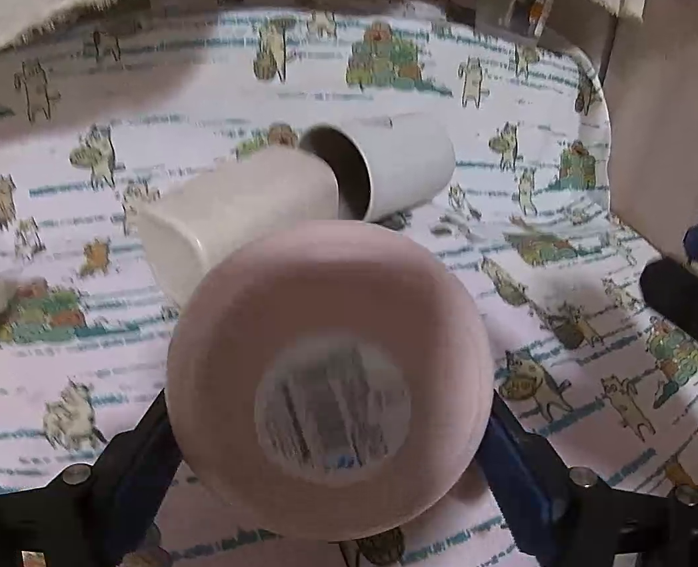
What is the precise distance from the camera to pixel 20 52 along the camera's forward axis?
0.652ft

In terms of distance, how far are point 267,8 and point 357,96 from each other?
111 millimetres

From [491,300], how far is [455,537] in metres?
0.16

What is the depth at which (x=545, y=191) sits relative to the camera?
43.4cm

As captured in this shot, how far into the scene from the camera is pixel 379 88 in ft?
1.09

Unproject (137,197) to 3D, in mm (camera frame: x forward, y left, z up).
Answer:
(292, 169, 69)

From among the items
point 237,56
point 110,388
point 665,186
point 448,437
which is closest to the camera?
point 448,437

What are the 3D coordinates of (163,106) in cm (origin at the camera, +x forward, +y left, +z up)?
(27.6, 14.4, 13.9)

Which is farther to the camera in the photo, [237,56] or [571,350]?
[237,56]

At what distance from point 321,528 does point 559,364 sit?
192mm

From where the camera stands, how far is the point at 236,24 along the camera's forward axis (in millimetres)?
261

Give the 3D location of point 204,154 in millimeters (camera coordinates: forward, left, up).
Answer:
(309, 118, 106)

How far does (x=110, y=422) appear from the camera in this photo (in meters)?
0.16

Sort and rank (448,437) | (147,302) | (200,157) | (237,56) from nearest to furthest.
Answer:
1. (448,437)
2. (147,302)
3. (237,56)
4. (200,157)

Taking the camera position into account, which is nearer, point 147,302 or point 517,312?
point 147,302

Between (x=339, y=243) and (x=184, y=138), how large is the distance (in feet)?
0.86

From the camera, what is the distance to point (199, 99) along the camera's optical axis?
28.4 centimetres

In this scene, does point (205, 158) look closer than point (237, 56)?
No

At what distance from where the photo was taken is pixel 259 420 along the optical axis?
83mm

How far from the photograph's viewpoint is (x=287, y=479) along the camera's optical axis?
82 mm

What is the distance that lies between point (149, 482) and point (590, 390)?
0.23 meters

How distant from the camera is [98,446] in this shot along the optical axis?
150mm

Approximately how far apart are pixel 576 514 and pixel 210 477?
78 mm
